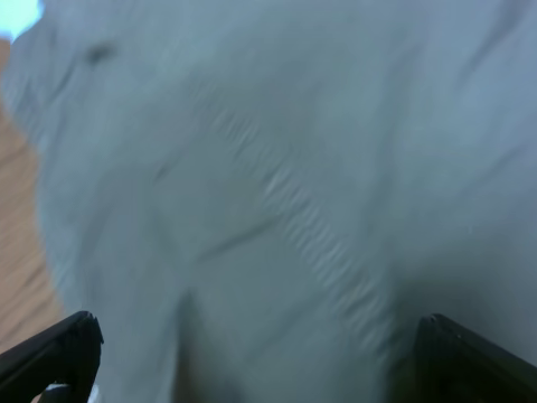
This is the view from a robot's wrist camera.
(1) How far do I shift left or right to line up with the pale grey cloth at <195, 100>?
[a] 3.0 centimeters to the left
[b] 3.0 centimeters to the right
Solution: a
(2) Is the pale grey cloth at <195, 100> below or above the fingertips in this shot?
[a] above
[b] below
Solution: a
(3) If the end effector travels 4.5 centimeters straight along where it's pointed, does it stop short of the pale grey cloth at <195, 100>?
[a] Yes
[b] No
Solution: a
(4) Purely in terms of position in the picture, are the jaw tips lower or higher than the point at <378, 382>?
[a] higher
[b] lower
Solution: a
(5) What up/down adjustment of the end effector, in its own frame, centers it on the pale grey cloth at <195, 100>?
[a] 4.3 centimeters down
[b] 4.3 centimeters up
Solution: b
